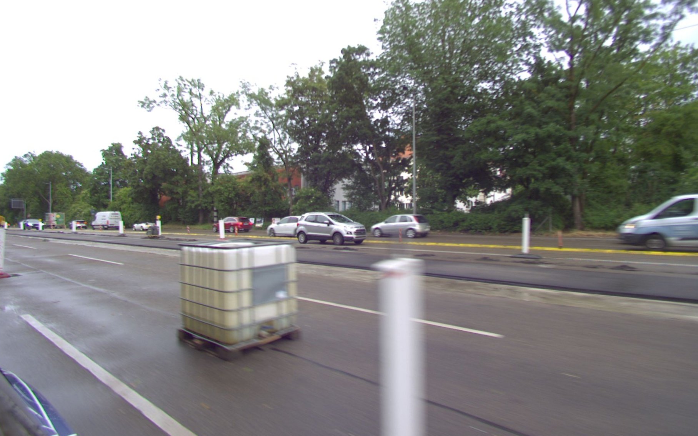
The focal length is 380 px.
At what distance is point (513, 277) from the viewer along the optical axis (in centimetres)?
895

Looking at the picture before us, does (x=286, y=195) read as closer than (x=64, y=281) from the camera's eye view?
No

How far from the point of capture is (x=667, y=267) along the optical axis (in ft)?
32.9

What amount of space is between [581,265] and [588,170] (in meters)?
14.2

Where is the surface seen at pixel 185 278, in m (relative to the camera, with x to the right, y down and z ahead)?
(-4.28, 1.54, 9.95)

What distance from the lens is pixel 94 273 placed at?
11.0 metres

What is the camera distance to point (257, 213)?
41.1m

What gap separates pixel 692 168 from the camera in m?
21.6

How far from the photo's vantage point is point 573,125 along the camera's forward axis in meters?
21.4

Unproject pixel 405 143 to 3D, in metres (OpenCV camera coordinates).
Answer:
(4.47, -5.68, 30.27)

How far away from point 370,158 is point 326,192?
683 cm

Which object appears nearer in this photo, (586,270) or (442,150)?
(586,270)

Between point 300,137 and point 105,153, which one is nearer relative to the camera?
point 300,137

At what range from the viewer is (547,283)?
8078 mm

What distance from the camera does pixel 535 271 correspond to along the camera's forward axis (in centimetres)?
970

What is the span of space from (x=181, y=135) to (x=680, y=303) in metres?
51.7

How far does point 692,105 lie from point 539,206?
11.0 meters

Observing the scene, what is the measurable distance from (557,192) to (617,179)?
6314 mm

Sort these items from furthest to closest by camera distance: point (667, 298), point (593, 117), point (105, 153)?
point (105, 153)
point (593, 117)
point (667, 298)

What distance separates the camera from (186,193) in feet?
152

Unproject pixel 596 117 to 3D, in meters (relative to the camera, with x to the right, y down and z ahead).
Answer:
(13.14, -5.19, 20.54)

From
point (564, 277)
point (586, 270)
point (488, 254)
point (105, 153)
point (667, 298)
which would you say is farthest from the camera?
point (105, 153)

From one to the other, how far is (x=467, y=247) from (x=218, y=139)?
32538 millimetres
